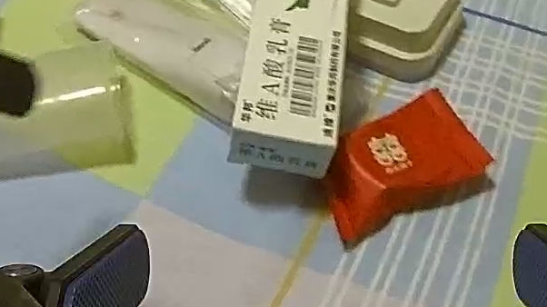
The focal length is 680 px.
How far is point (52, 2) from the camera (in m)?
0.36
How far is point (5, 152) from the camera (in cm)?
27.3
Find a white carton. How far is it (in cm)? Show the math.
Location: (288, 103)
Edges: (249, 33), (345, 51)
Span in pixels = √((345 − 249)² + (51 − 33)²) = 98 px
Real span ≈ 3.9 cm
Depth = focal length × real span / span in pixels = 680 × 3.9 / 98 = 27.1 cm
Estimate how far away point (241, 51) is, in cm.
31.0
